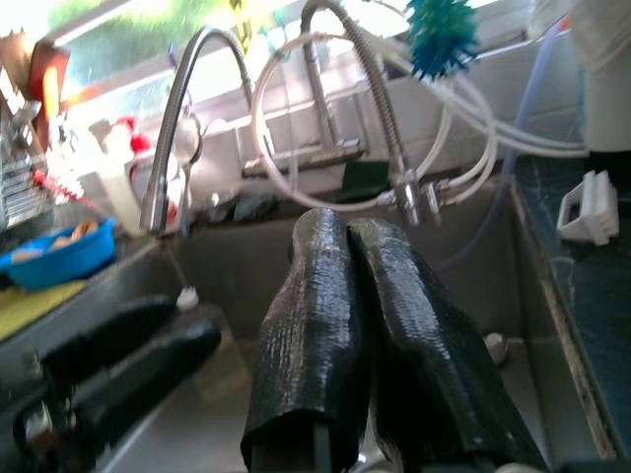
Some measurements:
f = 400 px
* **3D dist point 116,149 to point 448,313:** 0.710 meters.
* **point 329,198–point 32,382 distance:** 0.375 meters.
* **depth separation point 32,382 to point 448,184:** 0.176 meters.
* **depth order point 329,198 vs point 448,313 - farther:** Point 329,198.
* **point 157,150 camera depth:** 0.367 meters.
